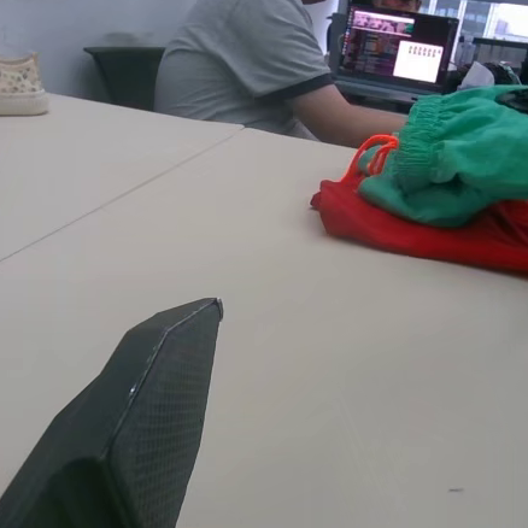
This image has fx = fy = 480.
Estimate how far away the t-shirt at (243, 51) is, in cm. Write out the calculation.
True size: about 30.6 cm
Opposite edges: (173, 40), (326, 66)
Size in the image = sqrt((326 - 173)^2 + (66 - 40)^2) = 155 px
Distance = focal length * true size / size in the image = 480 * 30.6 / 155 = 94.8 cm
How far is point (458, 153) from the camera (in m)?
0.37
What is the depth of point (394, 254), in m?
0.38
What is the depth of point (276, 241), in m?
0.37
